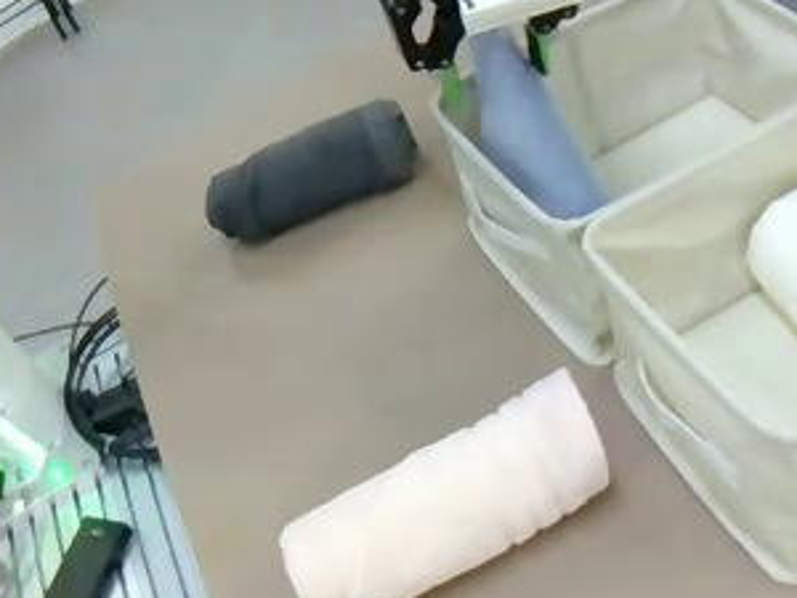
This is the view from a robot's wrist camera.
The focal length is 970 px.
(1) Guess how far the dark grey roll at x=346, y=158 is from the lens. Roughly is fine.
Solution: 88 cm, roughly.
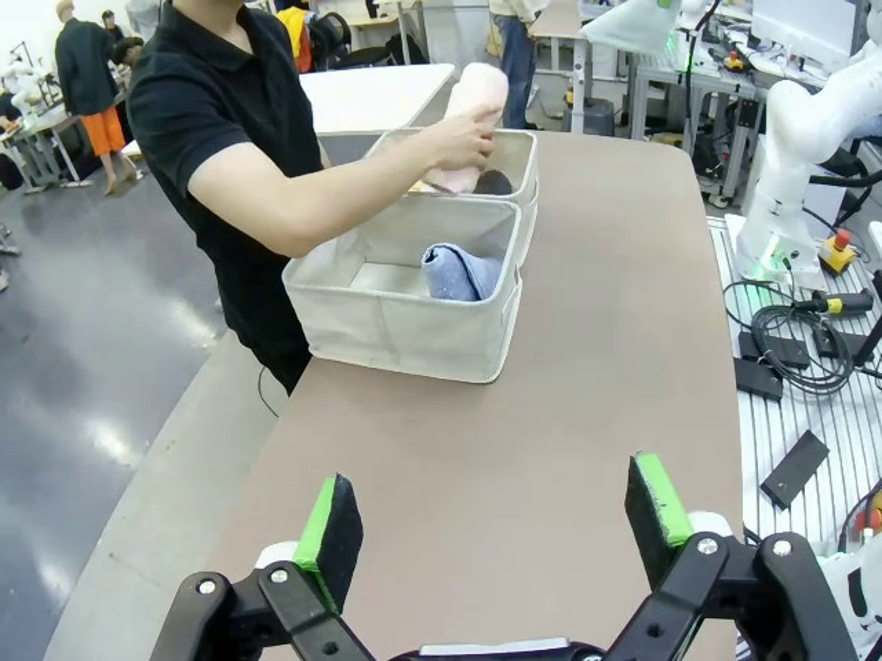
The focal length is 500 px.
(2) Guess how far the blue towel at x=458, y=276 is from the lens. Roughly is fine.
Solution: 56 cm, roughly.
